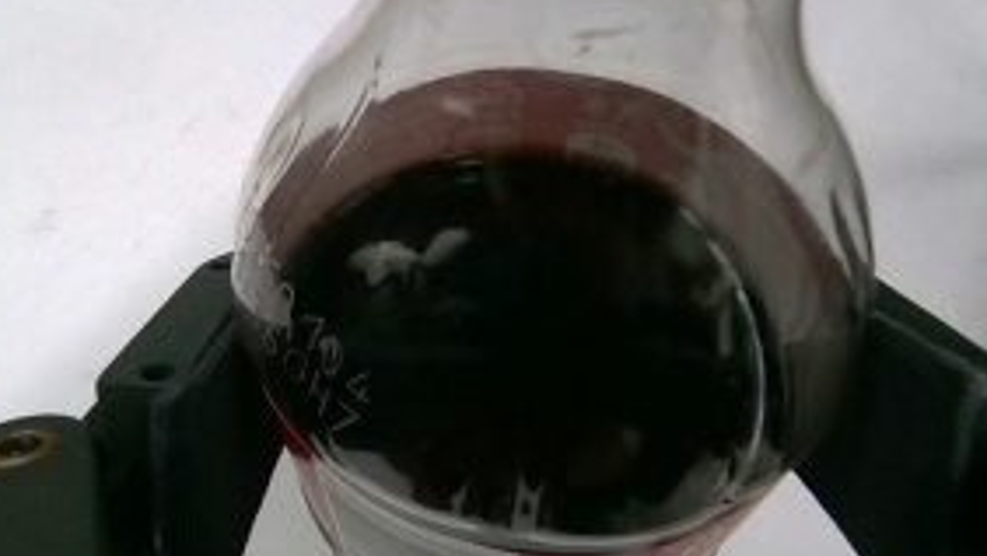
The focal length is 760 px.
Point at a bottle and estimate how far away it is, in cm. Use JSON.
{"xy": [554, 260], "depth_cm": 6.7}
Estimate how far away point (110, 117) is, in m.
0.280
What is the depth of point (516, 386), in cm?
6.9
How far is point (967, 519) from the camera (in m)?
0.077
